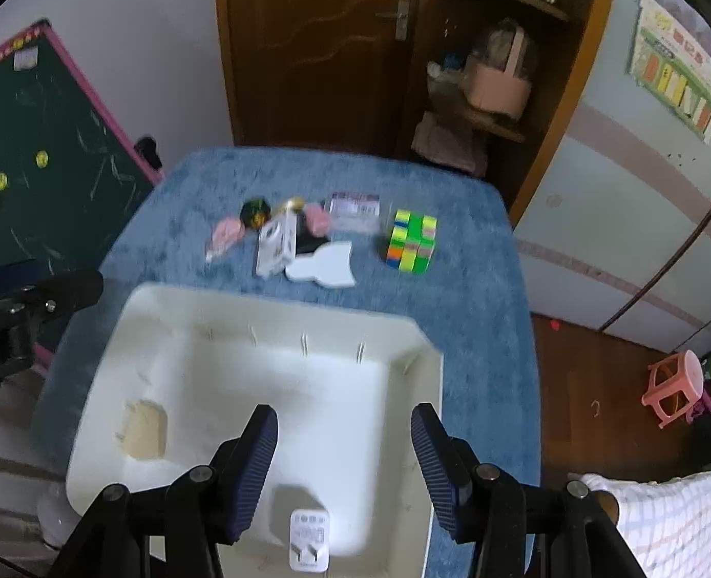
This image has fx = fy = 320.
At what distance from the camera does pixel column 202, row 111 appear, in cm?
Roughly 111.1 cm from the viewpoint.

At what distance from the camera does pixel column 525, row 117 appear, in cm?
Depth: 72.7 cm.

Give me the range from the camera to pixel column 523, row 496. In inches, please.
The depth is 2.3 in.

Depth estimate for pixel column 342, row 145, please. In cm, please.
144.8 cm or so.

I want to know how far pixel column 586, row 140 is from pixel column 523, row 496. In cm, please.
Just about 90.6 cm.

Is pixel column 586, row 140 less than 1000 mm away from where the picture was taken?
Yes.

